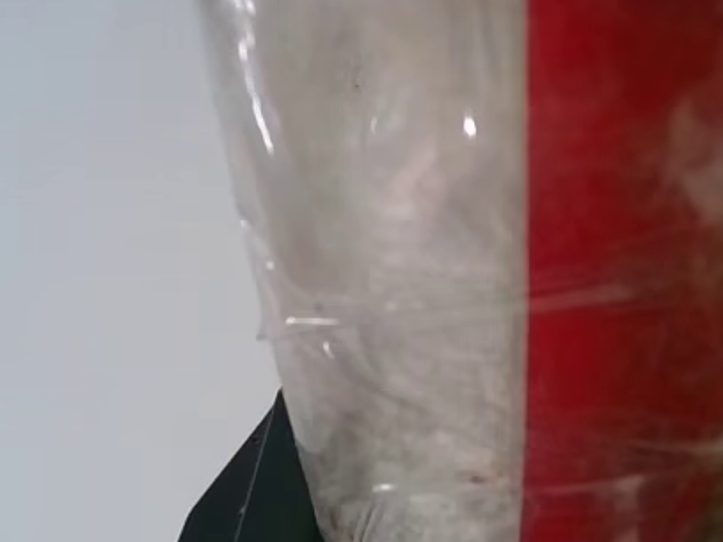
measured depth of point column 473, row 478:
0.059 meters
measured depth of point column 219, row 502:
0.070 meters
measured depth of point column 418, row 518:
0.061 meters
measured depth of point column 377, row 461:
0.063 meters
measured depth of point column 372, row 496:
0.063 meters
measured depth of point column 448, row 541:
0.061 meters
